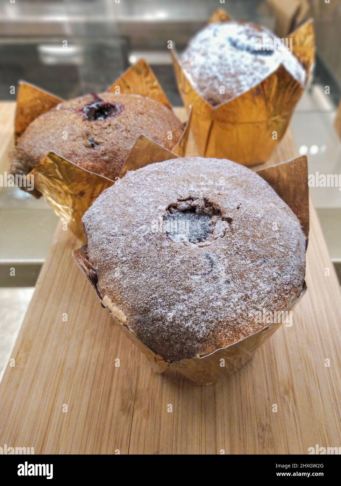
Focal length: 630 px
less depth (the muffin with dark berry filling near (95,132) vs the dark berry topping near (249,47)) = The muffin with dark berry filling
farther target (the spot at pixel (119,228), the spot at pixel (339,137)) = The spot at pixel (339,137)
the muffin with cracked top near (193,255) observed depth = 0.239m
distance camera to the chocolate filling near (194,221) = 0.253m
extra depth of the spot at pixel (220,77) over the spot at pixel (84,387) = 0.085m
